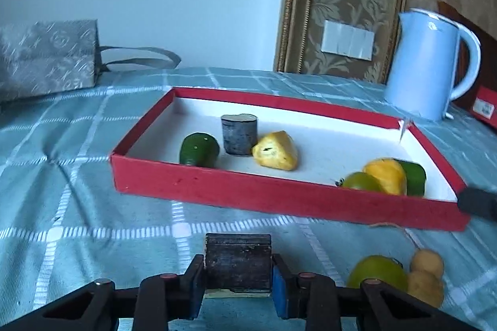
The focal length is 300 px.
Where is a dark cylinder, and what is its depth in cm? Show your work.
Position in the image: (239, 129)
Opposite edges: (239, 114), (239, 155)
Size in pixels = 155 - 114 = 41 px
True size ≈ 4.0 cm
Depth = focal length × true size / size in pixels = 300 × 4.0 / 41 = 29.3 cm
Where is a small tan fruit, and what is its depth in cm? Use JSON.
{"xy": [425, 260], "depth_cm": 16.7}
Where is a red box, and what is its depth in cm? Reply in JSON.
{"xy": [210, 186], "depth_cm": 21.0}
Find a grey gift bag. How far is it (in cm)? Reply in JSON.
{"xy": [40, 58], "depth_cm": 37.4}
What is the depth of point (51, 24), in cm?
35.0
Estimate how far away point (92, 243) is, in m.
0.18
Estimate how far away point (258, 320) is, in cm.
14.8
